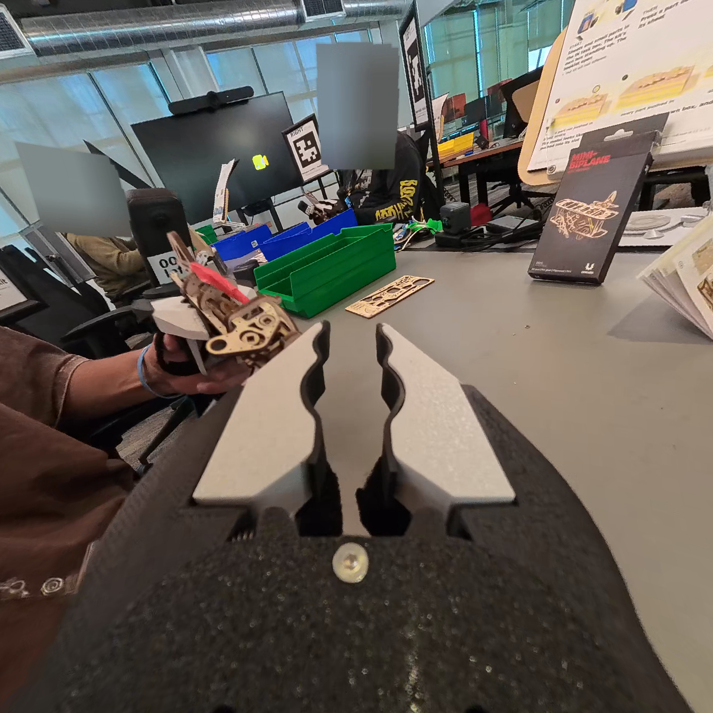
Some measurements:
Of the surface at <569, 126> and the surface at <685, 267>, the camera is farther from the surface at <569, 126>.
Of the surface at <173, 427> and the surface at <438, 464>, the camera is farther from the surface at <173, 427>.
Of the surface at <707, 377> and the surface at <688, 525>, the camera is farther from the surface at <707, 377>.
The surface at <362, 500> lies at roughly 25.0 cm from the camera.
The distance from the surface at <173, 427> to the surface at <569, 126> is 176.0 cm.
